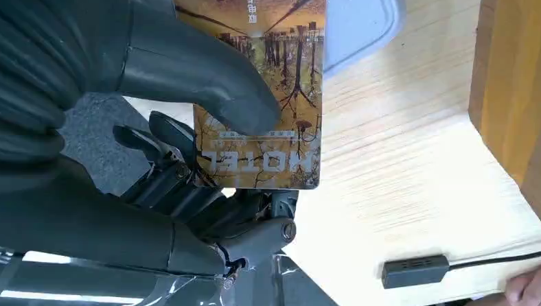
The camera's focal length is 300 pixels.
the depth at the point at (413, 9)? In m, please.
~0.160 metres.
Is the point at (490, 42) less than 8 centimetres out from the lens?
Nope.
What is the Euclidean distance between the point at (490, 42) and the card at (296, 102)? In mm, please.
~121 millimetres.
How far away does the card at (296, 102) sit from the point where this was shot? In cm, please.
~12.5 centimetres.
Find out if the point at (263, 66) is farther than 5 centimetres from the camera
Yep.
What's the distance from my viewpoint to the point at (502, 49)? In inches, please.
~6.0 inches.
